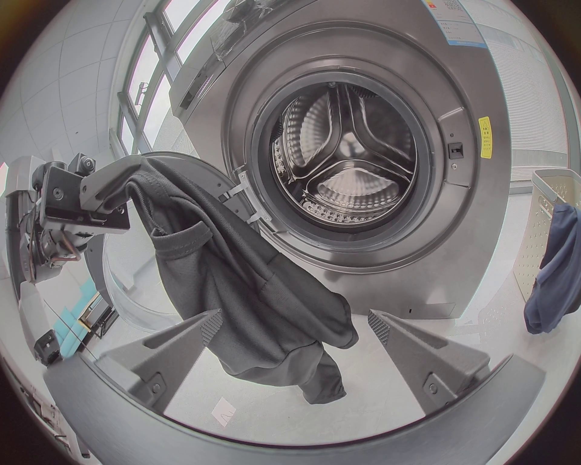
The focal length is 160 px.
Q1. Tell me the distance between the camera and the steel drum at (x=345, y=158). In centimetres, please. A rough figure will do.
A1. 47

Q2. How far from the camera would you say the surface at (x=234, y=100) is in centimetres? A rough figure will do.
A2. 22

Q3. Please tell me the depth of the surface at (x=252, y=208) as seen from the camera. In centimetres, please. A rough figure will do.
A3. 38

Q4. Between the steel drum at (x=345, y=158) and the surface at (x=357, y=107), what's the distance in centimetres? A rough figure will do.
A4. 16

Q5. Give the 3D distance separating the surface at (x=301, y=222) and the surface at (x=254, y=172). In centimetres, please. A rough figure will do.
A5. 16

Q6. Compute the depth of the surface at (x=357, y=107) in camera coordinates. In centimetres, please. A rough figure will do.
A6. 35

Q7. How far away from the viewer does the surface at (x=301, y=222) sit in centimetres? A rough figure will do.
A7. 38

